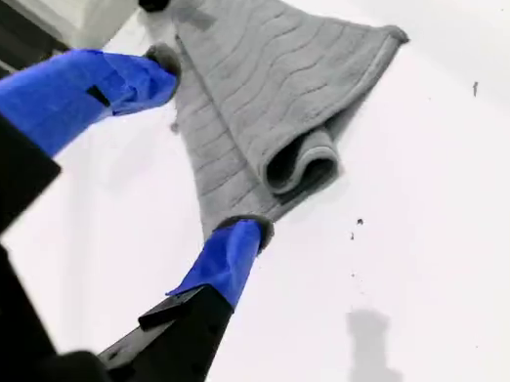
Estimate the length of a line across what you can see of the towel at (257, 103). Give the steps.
Actual span: about 18.6 cm
Edges: (209, 233), (294, 8)
Span in pixels = sqrt((294 - 209)^2 + (233 - 8)^2) = 241 px
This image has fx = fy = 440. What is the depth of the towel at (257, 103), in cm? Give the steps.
Distance = focal length * actual span / span in pixels = 440 * 18.6 / 241 = 34.0 cm
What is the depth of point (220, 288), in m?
0.10
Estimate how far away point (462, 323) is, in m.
0.17
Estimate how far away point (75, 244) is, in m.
0.42
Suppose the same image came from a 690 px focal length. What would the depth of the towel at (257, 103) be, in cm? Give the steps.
Distance = focal length * actual span / span in pixels = 690 * 18.6 / 241 = 53.3 cm
